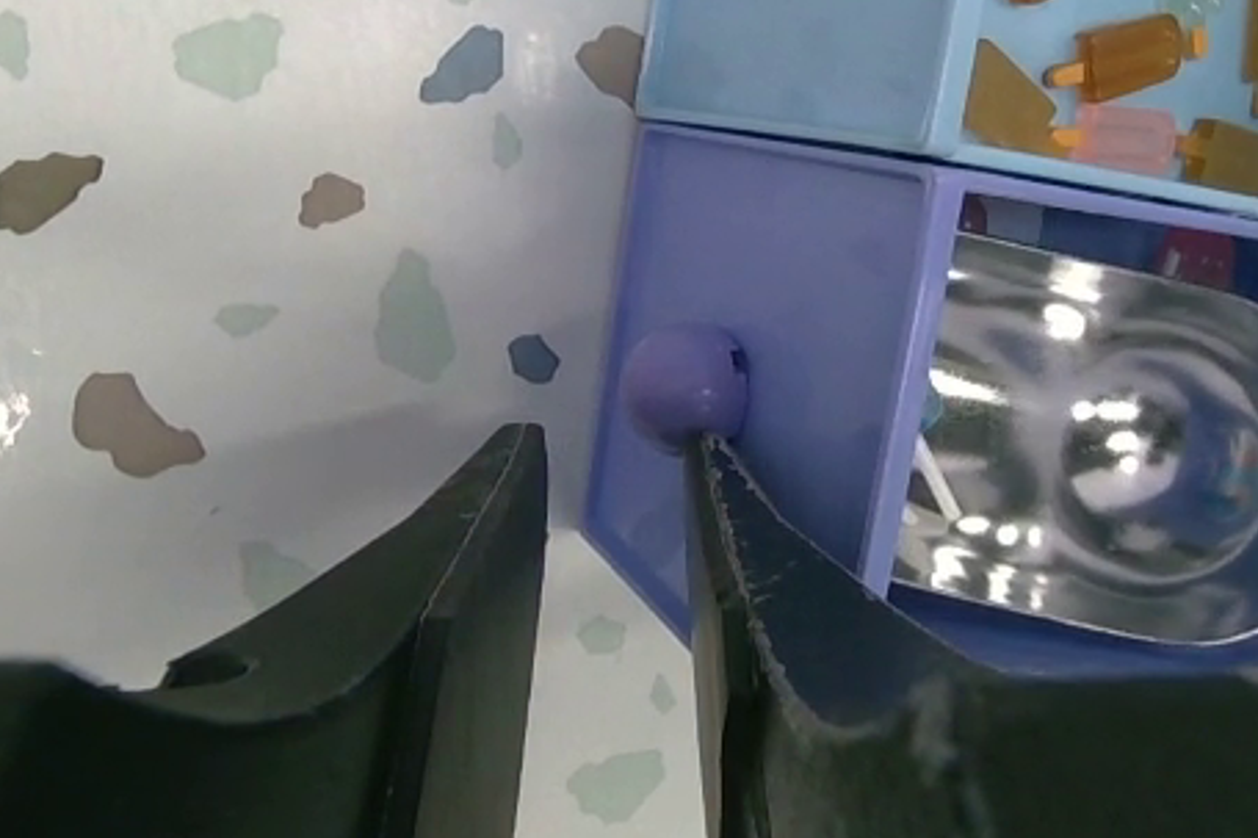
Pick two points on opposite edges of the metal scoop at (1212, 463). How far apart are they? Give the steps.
True span ≈ 5.7 cm
Opposite edges: (1174, 638), (1249, 301)
Span in pixels = √((1249 − 1174)² + (638 − 301)²) = 345 px
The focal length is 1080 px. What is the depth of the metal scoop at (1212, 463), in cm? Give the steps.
Distance from the camera = focal length × true span / span in pixels = 1080 × 5.7 / 345 = 17.8 cm
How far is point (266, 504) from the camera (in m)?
0.17
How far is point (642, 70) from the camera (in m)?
0.18
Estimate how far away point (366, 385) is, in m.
0.17
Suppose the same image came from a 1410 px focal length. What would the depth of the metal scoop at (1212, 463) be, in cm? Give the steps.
Distance from the camera = focal length × true span / span in pixels = 1410 × 5.7 / 345 = 23.3 cm
